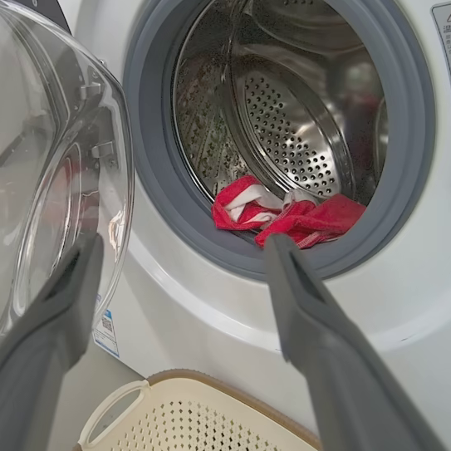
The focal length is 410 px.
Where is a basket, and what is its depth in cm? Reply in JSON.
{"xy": [204, 438], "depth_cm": 58.9}
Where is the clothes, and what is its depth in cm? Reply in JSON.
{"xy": [296, 217], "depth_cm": 48.9}
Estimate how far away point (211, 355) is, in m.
0.555
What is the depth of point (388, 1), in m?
0.293
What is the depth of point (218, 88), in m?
0.790
